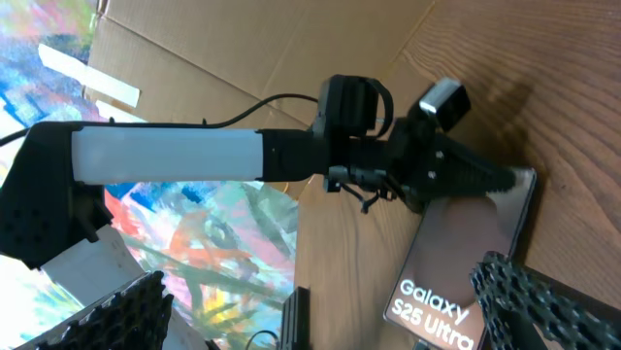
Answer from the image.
Along the gripper's pointing direction, the phone at (471, 227) lies ahead of the fingertips by 16.6 cm.
